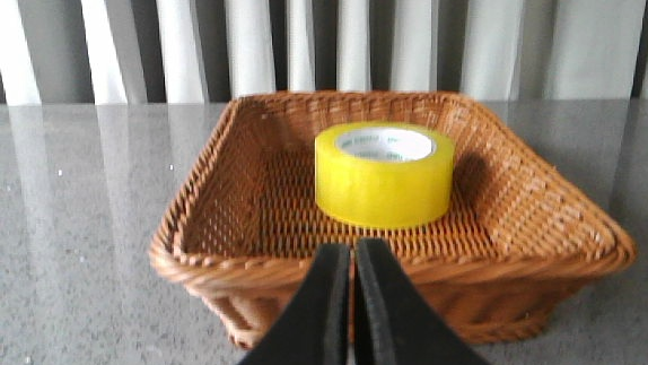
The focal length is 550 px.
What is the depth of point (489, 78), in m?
0.807
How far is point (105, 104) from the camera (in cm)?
75.6
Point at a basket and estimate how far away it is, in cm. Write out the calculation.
Location: (191, 219)
Edge pixels: (162, 222), (606, 213)
Size in the image = √((606 − 162)² + (222 − 213)²) = 444 px
Physical size ≈ 24.9 cm
Depth = focal length × physical size ÷ size in the image = 550 × 24.9 ÷ 444 = 30.8 cm
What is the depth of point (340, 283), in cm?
9.4
